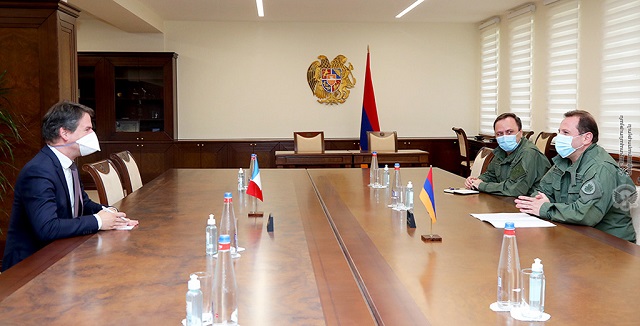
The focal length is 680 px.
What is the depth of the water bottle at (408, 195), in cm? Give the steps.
Opposite edges: (409, 181), (409, 210)
Real size: about 14.4 cm
Apparent size = 210 - 181 = 29 px
Distance from the camera = focal length * real size / apparent size = 680 * 14.4 / 29 = 337.7 cm
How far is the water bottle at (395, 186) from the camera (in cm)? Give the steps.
Opposite edges: (398, 163), (393, 209)
Real size: about 24.8 cm
Apparent size = sqrt((398 - 393)^2 + (209 - 163)^2) = 46 px
Distance from the camera = focal length * real size / apparent size = 680 * 24.8 / 46 = 366.6 cm
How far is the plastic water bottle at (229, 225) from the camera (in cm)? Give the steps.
Opposite edges: (226, 191), (233, 258)
Real size: about 24.3 cm
Apparent size = sqrt((233 - 226)^2 + (258 - 191)^2) = 67 px
Distance from the camera = focal length * real size / apparent size = 680 * 24.3 / 67 = 246.6 cm
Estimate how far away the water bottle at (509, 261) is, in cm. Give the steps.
Opposite edges: (509, 221), (509, 310)
Real size: about 24.4 cm
Apparent size = 310 - 221 = 89 px
Distance from the camera = focal length * real size / apparent size = 680 * 24.4 / 89 = 186.4 cm
